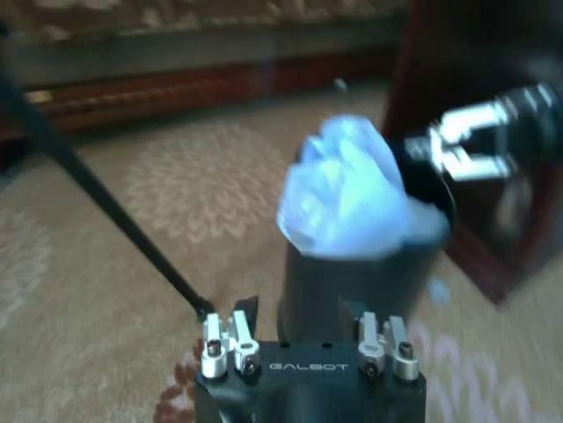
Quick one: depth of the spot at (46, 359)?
18.7 in
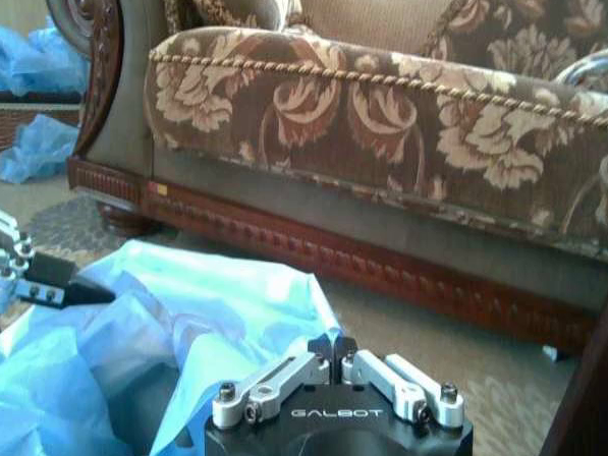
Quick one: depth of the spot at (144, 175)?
35.3 in
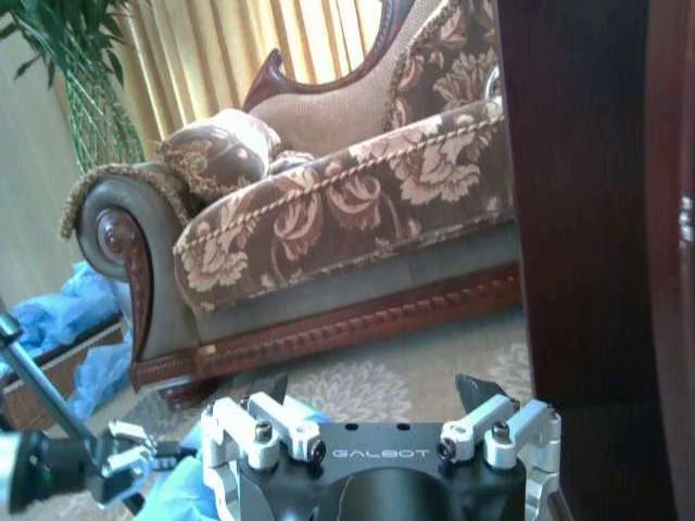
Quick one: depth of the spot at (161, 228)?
40.9 in
